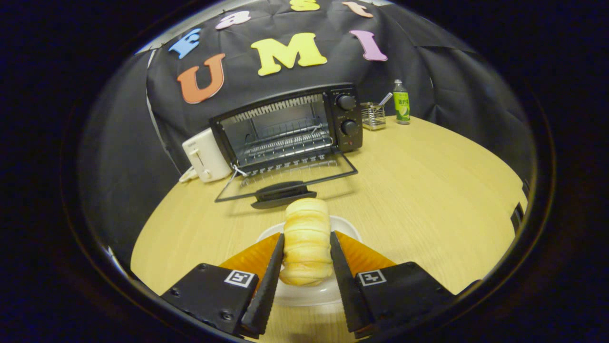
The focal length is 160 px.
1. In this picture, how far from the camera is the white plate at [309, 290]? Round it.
12 cm
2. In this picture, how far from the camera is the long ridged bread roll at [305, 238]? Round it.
12 cm
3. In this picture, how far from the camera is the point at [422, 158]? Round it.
28 cm
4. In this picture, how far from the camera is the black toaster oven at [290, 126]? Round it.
49 cm
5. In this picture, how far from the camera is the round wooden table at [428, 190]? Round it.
20 cm
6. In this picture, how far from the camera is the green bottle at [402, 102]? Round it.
42 cm
